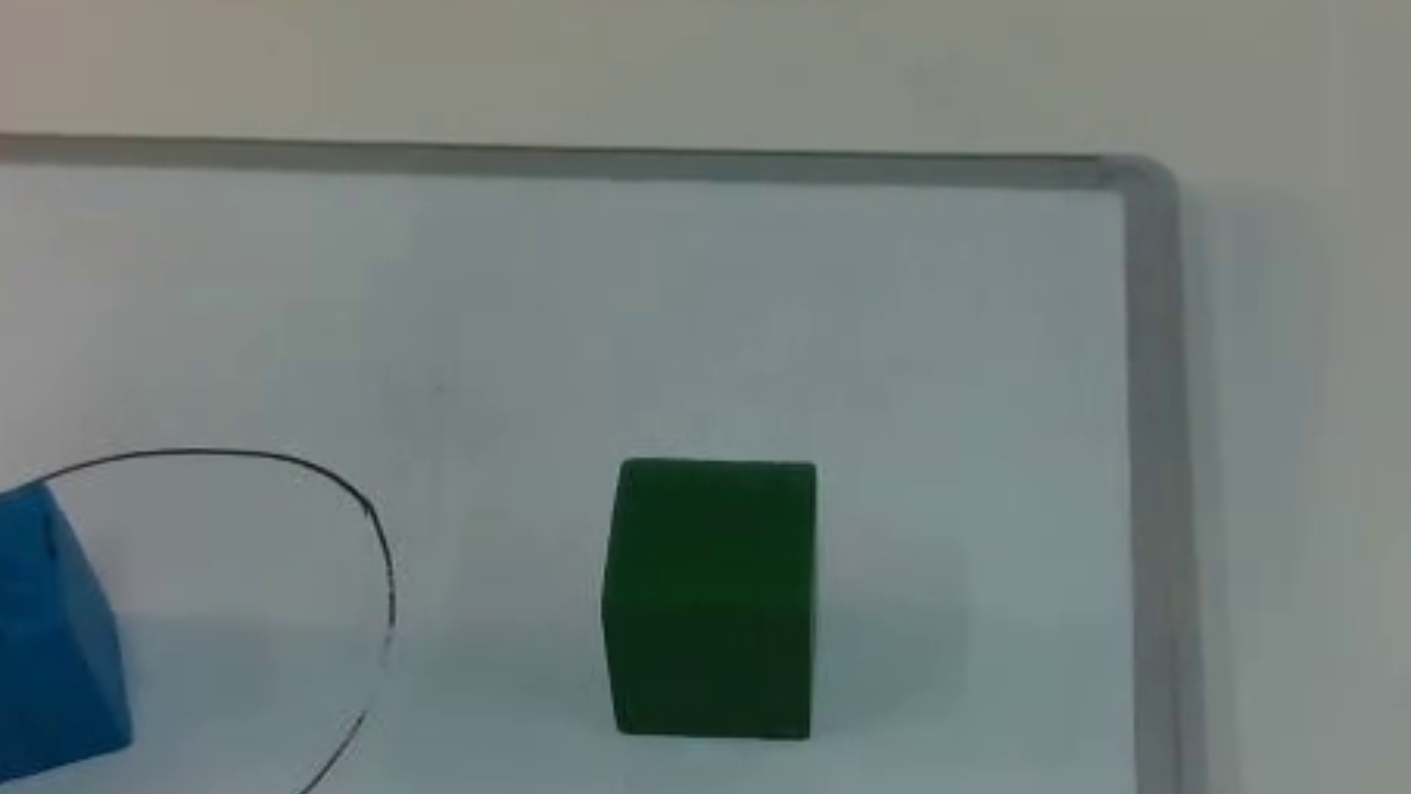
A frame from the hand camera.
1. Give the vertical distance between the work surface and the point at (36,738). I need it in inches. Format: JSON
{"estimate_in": 0.8}
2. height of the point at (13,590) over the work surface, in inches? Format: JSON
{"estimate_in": 2.2}
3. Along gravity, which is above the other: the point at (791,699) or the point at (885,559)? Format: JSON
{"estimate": "point at (791,699)"}
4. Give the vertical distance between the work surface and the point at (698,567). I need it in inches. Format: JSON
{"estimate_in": 2.2}
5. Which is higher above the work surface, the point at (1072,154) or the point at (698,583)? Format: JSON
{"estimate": "point at (698,583)"}
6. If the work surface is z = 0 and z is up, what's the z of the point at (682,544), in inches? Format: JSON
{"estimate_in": 2.2}
